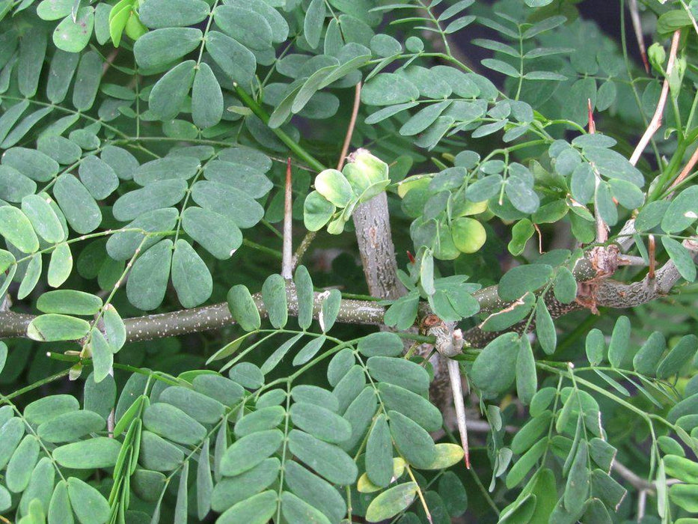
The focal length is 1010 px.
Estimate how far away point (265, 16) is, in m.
0.282
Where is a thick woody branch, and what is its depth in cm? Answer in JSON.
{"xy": [377, 248], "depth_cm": 30.6}
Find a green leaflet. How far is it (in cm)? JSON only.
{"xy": [165, 46], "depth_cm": 28.2}
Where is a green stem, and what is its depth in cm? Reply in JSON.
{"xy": [277, 130], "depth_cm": 30.8}
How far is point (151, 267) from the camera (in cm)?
27.6
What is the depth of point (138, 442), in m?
0.257
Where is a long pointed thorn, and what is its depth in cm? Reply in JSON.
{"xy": [459, 406], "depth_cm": 27.7}
